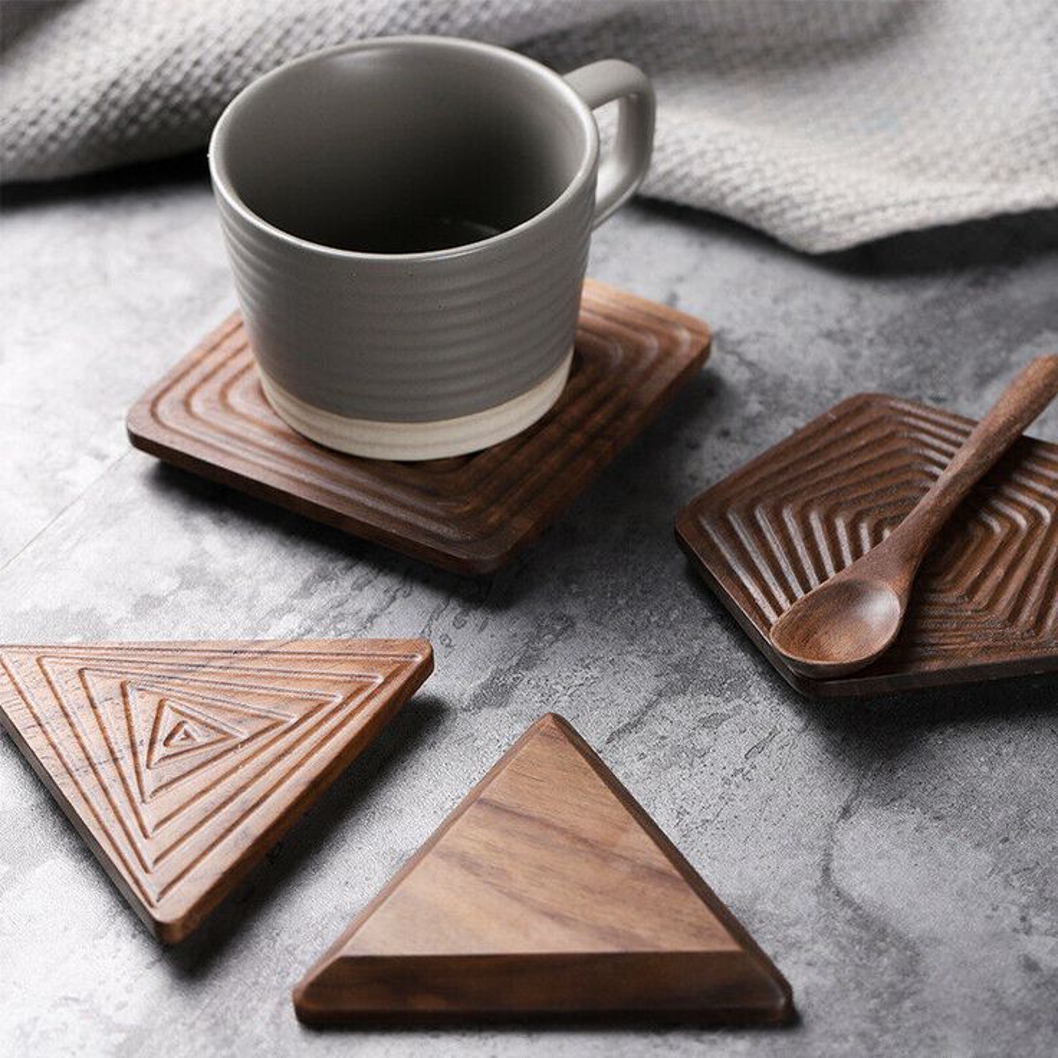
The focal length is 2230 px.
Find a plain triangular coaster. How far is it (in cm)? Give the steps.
Location: (545, 913)
Endpoints: (351, 926), (730, 913)
Span in the image = sqrt((730 - 351)**2 + (926 - 913)**2) = 379 px
Real span ~ 7.5 cm
Depth = focal length * real span / span in the image = 2230 * 7.5 / 379 = 44.1 cm
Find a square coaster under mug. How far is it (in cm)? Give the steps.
Location: (447, 488)
Endpoints: (137, 444), (702, 362)
Span in the image = sqrt((702 - 137)**2 + (444 - 362)**2) = 571 px
Real span ~ 13.8 cm
Depth = focal length * real span / span in the image = 2230 * 13.8 / 571 = 53.9 cm
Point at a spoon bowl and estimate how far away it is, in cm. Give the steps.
Location: (838, 626)
Endpoints: (779, 651), (902, 601)
Span in the image = sqrt((902 - 779)**2 + (651 - 601)**2) = 133 px
Real span ~ 2.9 cm
Depth = focal length * real span / span in the image = 2230 * 2.9 / 133 = 48.6 cm
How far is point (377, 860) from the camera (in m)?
0.468
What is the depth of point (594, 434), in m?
0.545
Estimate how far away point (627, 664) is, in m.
0.504
